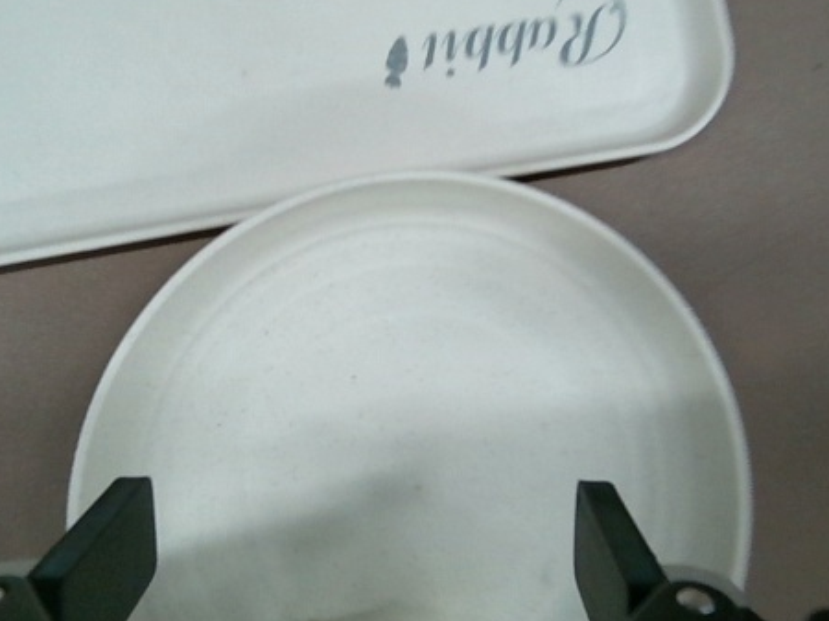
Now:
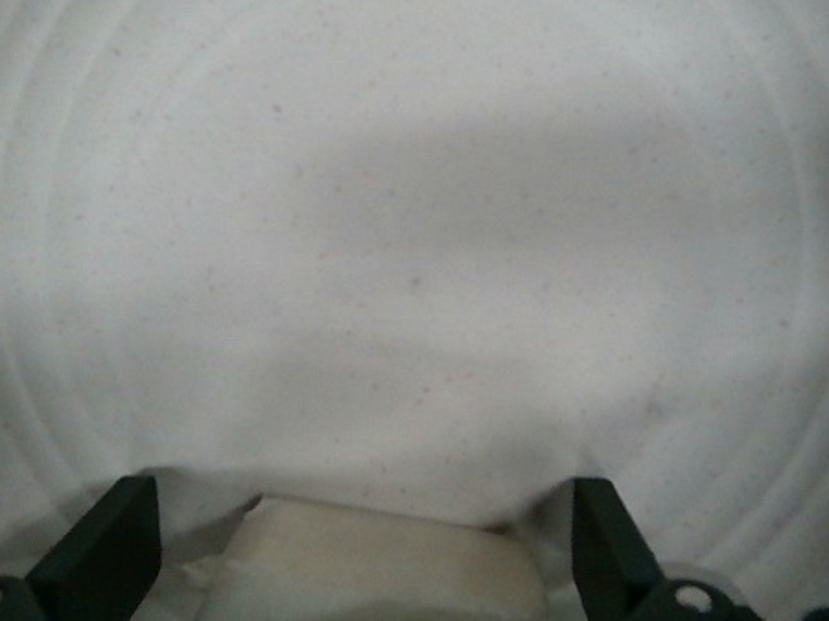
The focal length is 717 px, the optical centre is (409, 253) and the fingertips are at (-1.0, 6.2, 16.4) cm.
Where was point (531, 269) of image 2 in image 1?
[484, 486]
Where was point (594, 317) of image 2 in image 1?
[517, 518]
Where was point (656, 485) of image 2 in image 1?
out of view
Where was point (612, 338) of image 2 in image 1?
[526, 532]
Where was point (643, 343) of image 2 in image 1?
[543, 537]
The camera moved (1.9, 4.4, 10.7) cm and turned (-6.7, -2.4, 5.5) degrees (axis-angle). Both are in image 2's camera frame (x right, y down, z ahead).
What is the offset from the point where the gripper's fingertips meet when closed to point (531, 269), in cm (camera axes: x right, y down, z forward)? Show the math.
In image 1: (484, 486)
Lens distortion: small
With the camera's turn undone = (484, 486) rotated by (6.7, 2.4, -5.5) degrees = (529, 388)
Shift in y = 388 - 269 = 119 px
Pixels from centre = 388 - 253 = 135 px
Depth = (focal length * move down - pixels from centre * move ahead) / shift = (717 * 4.4 - 135 * 10.7) / 119 = (3154.8 - 1444.5) / 119 = 1710.3 / 119 = 14.4 cm
Right of the camera = (x - centre x) * depth / focal length = (531 - 409) * 14.4 / 717 = 2.5 cm
Down from the camera = (y - centre y) * depth / focal length = (269 - 253) * 14.4 / 717 = 0.3 cm
Offset = (right, down, depth) - fingertips = (2.5, 0.3, 14.4) - (-1.0, 6.2, 16.4) = (3.5, -5.9, -2.0) cm
Between the fingers? no
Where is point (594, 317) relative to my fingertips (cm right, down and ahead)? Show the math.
In image 1: (517, 518)
Lens distortion: small
With the camera's turn undone = (517, 518) rotated by (6.7, 2.4, -5.5) degrees = (564, 416)
Shift in y = 416 - 317 = 99 px
Pixels from centre = 416 - 253 = 163 px
Depth = (focal length * move down - pixels from centre * move ahead) / shift = (717 * 4.4 - 163 * 10.7) / 99 = (3154.8 - 1744.1) / 99 = 1410.7 / 99 = 14.2 cm
Right of the camera = (x - centre x) * depth / focal length = (594 - 409) * 14.2 / 717 = 3.7 cm
Down from the camera = (y - centre y) * depth / focal length = (317 - 253) * 14.2 / 717 = 1.3 cm
Offset = (right, down, depth) - fingertips = (3.7, 1.3, 14.2) - (-1.0, 6.2, 16.4) = (4.7, -4.9, -2.2) cm
Between the fingers? no
